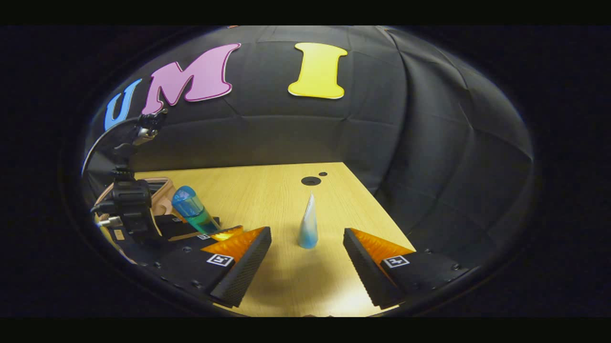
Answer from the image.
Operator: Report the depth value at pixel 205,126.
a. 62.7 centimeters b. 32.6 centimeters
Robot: b.
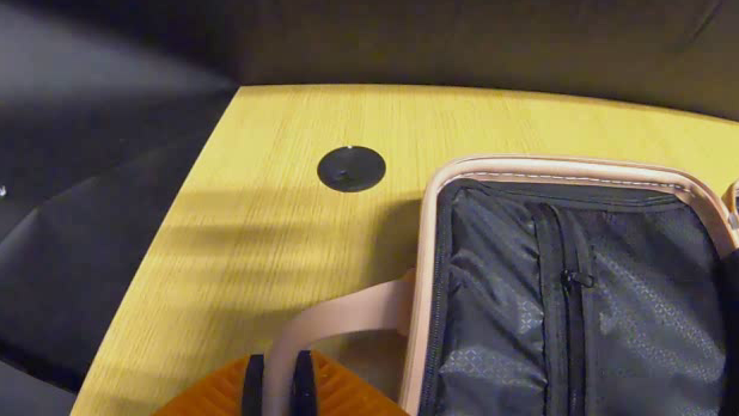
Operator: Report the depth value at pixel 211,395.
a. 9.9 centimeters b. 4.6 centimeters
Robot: a.
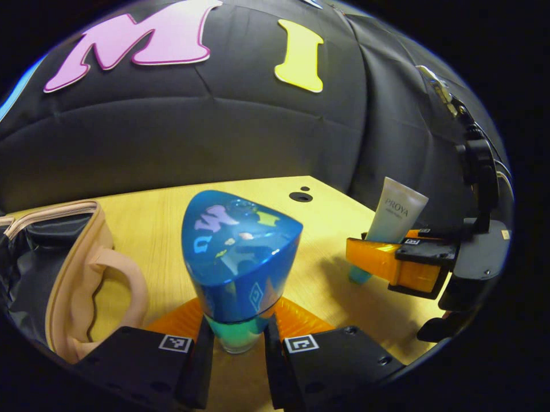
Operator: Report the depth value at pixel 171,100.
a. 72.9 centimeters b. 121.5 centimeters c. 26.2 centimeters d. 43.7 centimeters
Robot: c.
